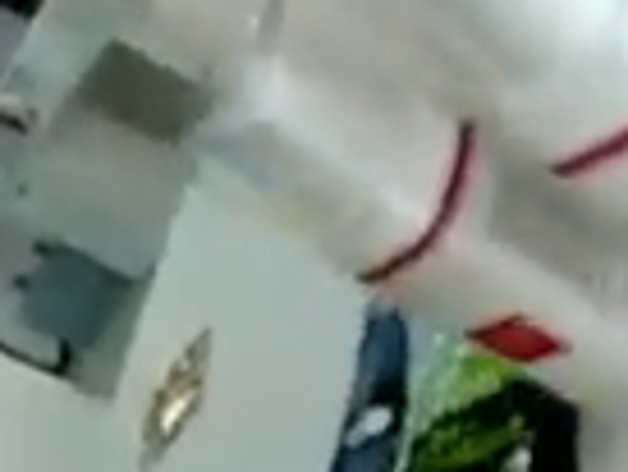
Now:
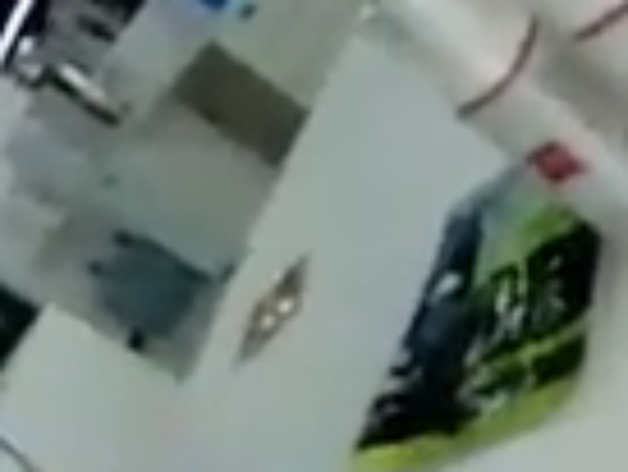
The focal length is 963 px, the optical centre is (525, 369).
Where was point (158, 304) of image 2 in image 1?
[84, 313]
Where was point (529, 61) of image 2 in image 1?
[466, 192]
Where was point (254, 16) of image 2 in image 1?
hidden
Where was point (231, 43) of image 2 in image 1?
[134, 41]
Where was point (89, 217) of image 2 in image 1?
[7, 231]
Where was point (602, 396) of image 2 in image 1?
out of view
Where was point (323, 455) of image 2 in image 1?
out of view
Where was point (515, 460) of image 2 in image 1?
out of view
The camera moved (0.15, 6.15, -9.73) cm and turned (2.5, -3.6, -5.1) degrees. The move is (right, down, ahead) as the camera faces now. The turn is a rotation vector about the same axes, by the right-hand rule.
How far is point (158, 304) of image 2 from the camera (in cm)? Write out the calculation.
Match in image 1: (84, 313)
Lens distortion: too large to triangulate
Depth by eye: about 426.8 cm
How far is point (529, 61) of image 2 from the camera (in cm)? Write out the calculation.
Match in image 1: (466, 192)
Lens distortion: too large to triangulate
Depth by eye: about 25.2 cm
